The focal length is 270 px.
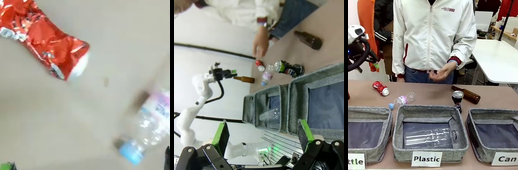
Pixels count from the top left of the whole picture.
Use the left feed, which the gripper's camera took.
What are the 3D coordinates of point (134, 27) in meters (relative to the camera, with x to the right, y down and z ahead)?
(0.072, -0.082, 0.372)

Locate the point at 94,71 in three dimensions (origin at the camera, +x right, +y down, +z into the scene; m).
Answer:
(0.013, -0.018, 0.358)

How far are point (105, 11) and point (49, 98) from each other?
141mm

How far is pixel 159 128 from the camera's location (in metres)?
0.34

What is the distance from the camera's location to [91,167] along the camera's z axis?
36.9 cm

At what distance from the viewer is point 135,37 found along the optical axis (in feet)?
1.23

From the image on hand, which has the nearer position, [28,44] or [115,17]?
[28,44]

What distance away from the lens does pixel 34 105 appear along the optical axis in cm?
33.6

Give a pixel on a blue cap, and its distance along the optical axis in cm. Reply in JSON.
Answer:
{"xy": [131, 152], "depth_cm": 34.6}

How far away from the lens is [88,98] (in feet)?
1.18

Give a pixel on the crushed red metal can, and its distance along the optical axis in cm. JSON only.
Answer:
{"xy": [39, 45], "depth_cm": 29.6}

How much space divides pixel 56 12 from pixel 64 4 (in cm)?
1.5

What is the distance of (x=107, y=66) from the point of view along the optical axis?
1.191ft

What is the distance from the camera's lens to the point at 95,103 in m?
0.36

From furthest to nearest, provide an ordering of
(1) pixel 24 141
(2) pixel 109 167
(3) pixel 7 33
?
(2) pixel 109 167, (1) pixel 24 141, (3) pixel 7 33

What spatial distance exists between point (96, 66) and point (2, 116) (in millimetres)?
141

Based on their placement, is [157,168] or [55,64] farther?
[157,168]

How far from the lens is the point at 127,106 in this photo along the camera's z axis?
14.90 inches

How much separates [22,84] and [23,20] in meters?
0.09
